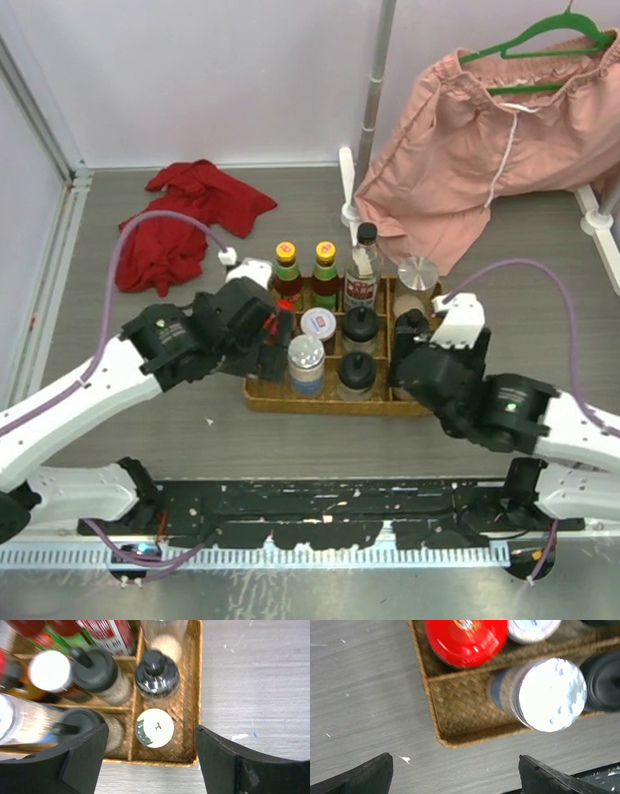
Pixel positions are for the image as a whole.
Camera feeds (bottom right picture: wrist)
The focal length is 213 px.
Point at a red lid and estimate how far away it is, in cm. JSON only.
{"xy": [466, 635], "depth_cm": 16.5}
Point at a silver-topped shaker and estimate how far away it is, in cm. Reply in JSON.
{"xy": [550, 694], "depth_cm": 16.4}
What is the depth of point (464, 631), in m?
0.165
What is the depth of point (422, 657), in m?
0.274
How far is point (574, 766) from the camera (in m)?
0.345
